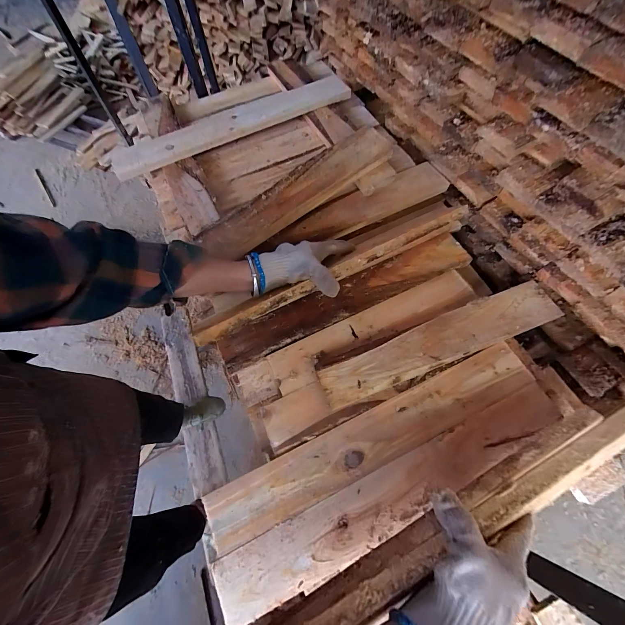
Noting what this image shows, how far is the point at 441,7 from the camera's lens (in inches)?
16.97

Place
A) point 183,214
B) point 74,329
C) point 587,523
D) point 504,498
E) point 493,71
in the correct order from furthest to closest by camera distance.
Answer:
point 74,329 > point 587,523 > point 183,214 > point 493,71 > point 504,498

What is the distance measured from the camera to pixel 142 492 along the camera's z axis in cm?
134.6

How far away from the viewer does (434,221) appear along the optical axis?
484mm

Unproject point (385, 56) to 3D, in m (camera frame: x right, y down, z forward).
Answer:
(0.133, -0.467, 0.523)

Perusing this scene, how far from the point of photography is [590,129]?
33.1 cm

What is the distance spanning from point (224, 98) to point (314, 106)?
0.23 meters

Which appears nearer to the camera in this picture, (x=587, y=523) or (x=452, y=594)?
(x=452, y=594)

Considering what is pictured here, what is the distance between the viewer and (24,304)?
22.8 centimetres

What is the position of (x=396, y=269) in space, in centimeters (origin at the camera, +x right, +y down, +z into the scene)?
(15.3, -7.9, 52.5)

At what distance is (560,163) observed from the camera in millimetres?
430

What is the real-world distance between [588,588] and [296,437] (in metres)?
0.48

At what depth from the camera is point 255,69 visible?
1.38m

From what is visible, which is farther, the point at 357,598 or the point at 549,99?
the point at 549,99

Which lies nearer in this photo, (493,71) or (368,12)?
(493,71)

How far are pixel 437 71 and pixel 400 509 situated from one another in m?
0.66

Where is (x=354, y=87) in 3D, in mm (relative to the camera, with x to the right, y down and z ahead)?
(100, -537, 682)

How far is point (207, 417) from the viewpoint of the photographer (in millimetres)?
1057

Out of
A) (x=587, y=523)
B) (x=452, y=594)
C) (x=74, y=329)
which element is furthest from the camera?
(x=74, y=329)

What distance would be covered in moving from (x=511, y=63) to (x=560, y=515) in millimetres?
1814

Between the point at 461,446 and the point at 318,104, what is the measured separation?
0.71 meters

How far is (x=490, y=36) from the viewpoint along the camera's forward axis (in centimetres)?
39.2

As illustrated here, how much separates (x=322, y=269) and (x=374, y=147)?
0.966ft
